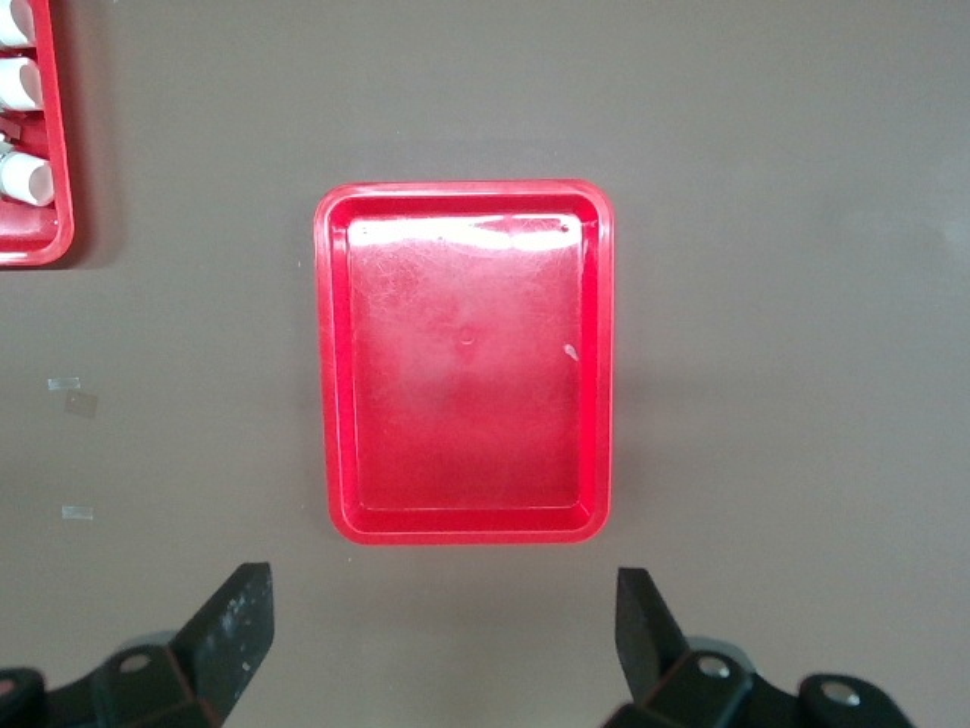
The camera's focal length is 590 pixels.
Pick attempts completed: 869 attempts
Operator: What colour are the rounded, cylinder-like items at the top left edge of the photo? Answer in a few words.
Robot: They are mostly white.
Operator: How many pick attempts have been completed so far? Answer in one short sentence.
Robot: So far, 869 pick attempts have been completed.
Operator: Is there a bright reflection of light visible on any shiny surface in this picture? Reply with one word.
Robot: Yes
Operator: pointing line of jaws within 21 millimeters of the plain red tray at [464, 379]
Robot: yes
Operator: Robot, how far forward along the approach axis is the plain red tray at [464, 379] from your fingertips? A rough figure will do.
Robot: 403 millimeters more.
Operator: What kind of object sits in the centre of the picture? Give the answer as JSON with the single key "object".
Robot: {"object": "tray"}
